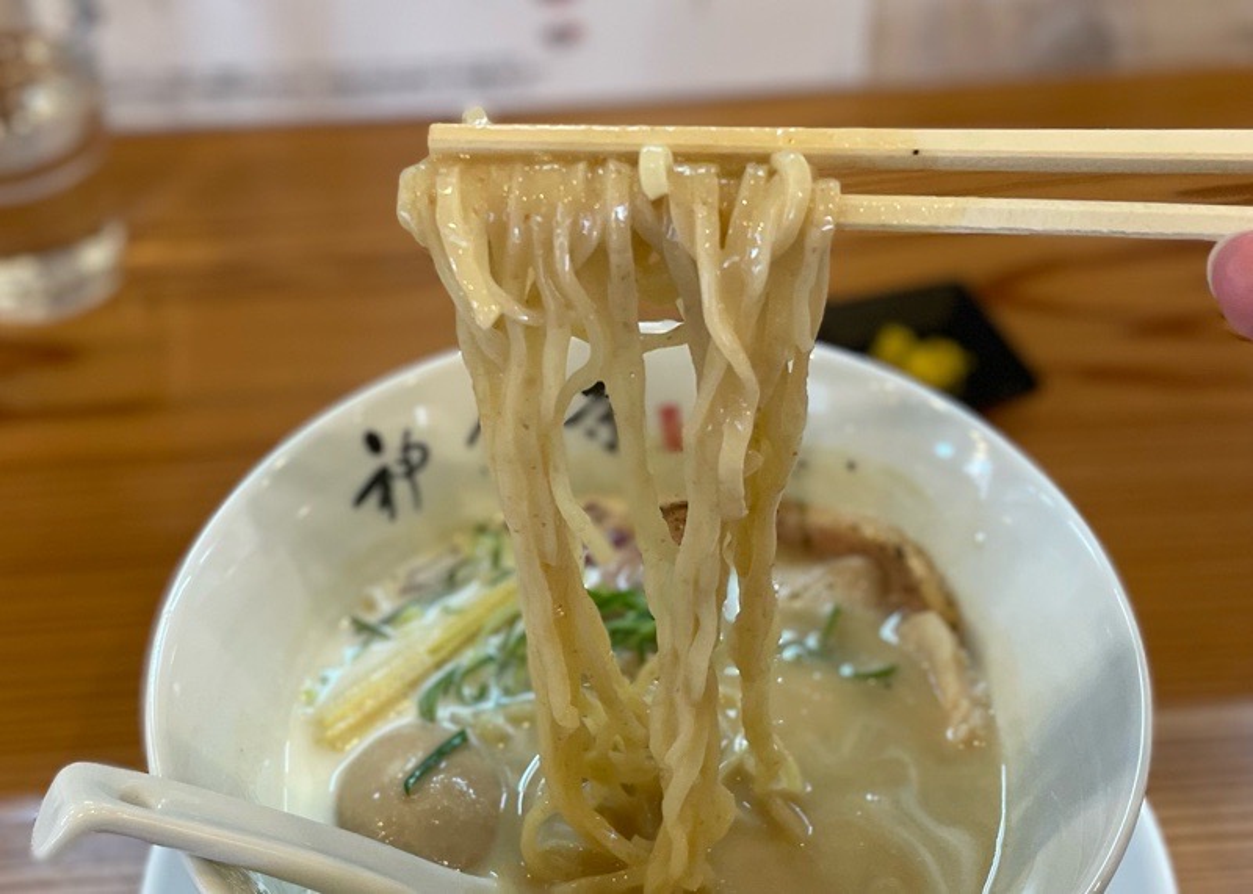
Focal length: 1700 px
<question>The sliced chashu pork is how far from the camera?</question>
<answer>15.3 inches</answer>
